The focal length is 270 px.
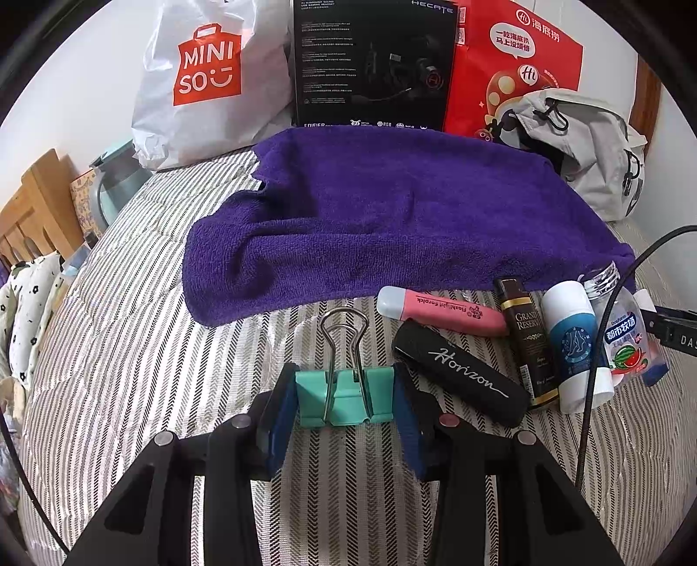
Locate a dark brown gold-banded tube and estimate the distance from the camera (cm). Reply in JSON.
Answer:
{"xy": [529, 340], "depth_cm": 11.8}

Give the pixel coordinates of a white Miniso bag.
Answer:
(204, 79)

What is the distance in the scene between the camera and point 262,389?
12.2 centimetres

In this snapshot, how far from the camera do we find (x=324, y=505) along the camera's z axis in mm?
89

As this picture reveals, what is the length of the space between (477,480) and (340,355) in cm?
9.3

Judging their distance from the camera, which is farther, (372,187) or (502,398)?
(372,187)

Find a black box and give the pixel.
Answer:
[374, 65]

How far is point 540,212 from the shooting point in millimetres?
220

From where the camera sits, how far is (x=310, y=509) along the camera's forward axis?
0.09 metres

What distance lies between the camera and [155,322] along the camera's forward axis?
0.14 meters

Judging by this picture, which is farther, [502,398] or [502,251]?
[502,251]

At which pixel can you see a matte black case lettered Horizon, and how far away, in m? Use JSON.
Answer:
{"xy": [461, 375], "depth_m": 0.115}

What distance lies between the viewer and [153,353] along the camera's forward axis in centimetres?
12.9

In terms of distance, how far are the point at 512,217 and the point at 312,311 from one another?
8.08 inches

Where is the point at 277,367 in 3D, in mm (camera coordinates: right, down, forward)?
(-33, 33, 129)

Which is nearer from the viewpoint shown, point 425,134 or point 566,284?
point 566,284

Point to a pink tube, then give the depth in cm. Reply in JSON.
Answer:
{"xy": [440, 309], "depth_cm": 13.7}

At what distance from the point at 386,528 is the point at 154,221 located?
310 millimetres

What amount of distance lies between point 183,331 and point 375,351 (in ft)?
0.37

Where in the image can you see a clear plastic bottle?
[618,331]

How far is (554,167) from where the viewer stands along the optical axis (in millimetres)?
268

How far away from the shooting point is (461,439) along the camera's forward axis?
0.07 meters

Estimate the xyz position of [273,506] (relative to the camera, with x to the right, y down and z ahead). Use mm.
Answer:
(-30, 88, 87)
